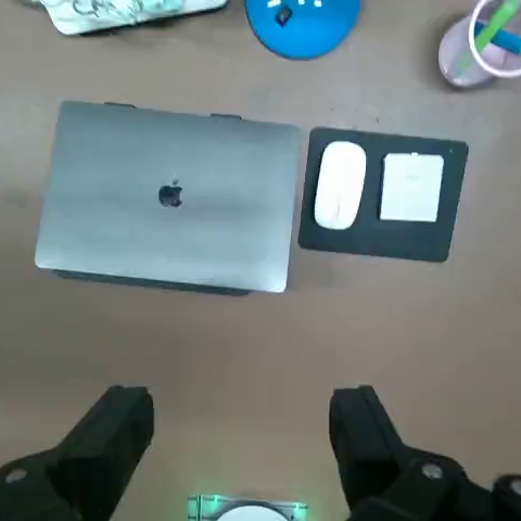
Q: With the gripper opened to 140 millimeters, will the white phone at x=411, y=186 fit between the fingers?
A. Yes B. No
A: A
Q: With the gripper opened to 100 millimeters, will the white mouse at x=341, y=186 fit between the fingers?
A. Yes B. No
A: A
Q: Work out how long the white mouse at x=341, y=186 is.
A. 112 millimeters B. 196 millimeters C. 344 millimeters
A: A
Q: Please report the distance between the lens and the grey laptop at x=168, y=195.
A. 247 millimeters B. 514 millimeters
A: B
